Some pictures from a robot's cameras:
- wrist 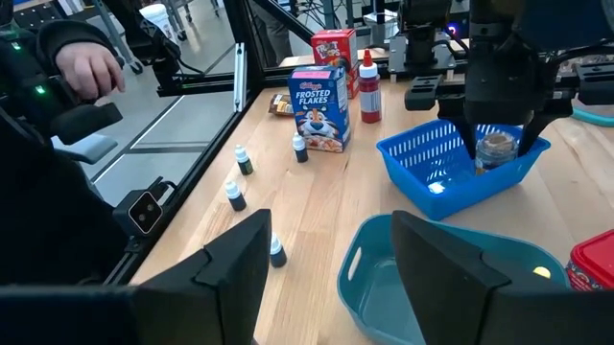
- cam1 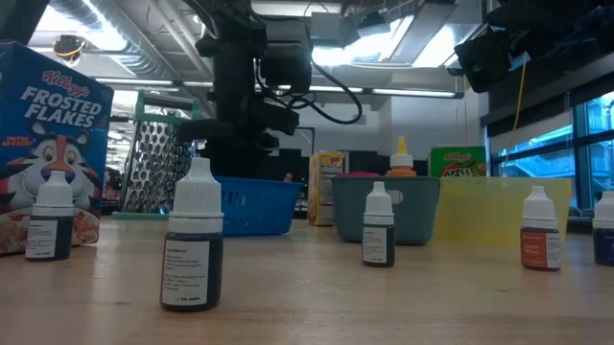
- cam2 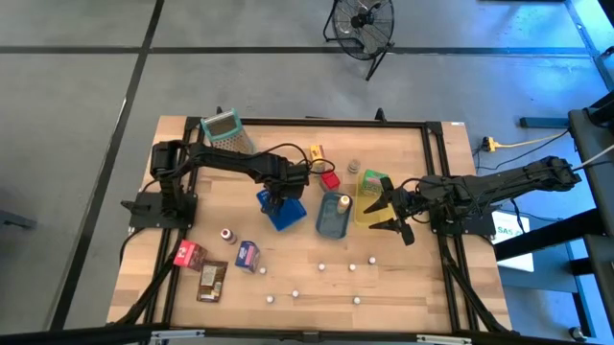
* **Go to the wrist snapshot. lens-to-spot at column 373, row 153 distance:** 18.3 inches.
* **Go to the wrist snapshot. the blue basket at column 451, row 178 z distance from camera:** 15.6 inches.
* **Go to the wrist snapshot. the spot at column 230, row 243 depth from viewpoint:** 3.0 inches.
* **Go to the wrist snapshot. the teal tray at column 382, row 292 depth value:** 11.6 inches.
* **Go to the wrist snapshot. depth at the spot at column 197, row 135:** 93.6 inches.
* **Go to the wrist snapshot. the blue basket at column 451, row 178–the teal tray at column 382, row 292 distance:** 7.3 inches.
